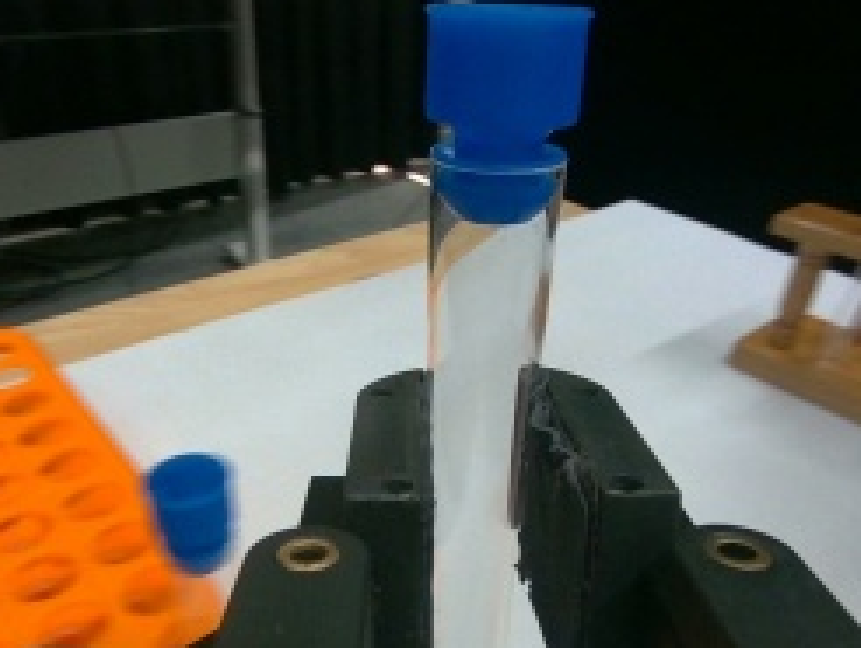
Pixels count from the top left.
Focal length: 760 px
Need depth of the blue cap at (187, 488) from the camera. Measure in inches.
approximately 5.5 in
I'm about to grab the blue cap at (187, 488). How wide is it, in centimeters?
approximately 1.2 cm
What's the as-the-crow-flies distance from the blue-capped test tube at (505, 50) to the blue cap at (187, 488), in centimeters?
approximately 10.2 cm
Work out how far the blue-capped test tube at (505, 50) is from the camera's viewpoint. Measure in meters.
approximately 0.062 m
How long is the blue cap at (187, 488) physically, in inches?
approximately 0.9 in
